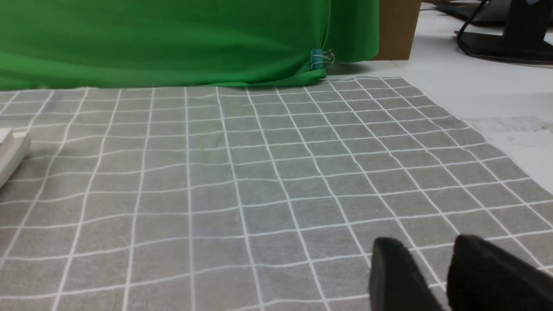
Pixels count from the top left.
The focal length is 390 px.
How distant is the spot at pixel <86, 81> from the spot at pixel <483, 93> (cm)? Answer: around 57.8 centimeters
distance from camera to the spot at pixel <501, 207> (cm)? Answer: around 36.2 centimeters
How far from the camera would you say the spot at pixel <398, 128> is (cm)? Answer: around 48.7 centimeters
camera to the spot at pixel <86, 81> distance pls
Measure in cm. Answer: around 55.6 centimeters
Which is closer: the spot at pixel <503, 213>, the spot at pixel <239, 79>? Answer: the spot at pixel <503, 213>
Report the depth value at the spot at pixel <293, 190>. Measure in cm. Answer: around 37.5 centimeters
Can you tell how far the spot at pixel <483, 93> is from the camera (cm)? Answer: around 58.9 centimeters
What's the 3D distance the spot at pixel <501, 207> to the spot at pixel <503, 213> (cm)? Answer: around 1.0 centimeters
